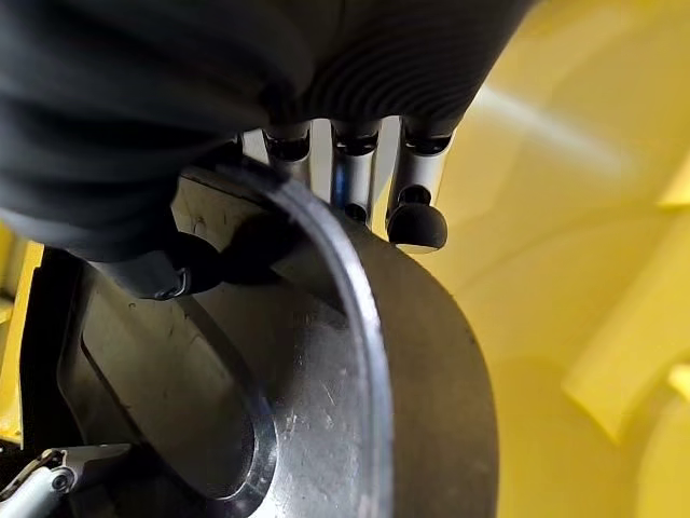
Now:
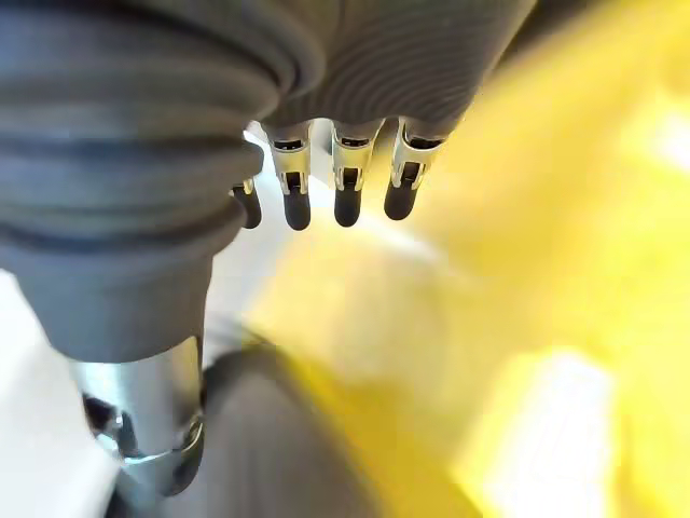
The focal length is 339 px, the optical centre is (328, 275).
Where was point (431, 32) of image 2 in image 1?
on the gripper
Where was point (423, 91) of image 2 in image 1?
on the gripper
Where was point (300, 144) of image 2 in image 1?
on the gripper
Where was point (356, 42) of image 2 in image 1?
on the gripper
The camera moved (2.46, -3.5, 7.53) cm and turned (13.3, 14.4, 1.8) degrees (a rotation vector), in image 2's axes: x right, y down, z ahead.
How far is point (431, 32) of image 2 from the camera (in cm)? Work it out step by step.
Match in image 1: it moves with the camera, so can't triangulate
Depth by eye ≈ 5.9 cm
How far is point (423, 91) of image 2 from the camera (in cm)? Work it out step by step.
Match in image 1: it moves with the camera, so can't triangulate
Depth by eye ≈ 7.5 cm
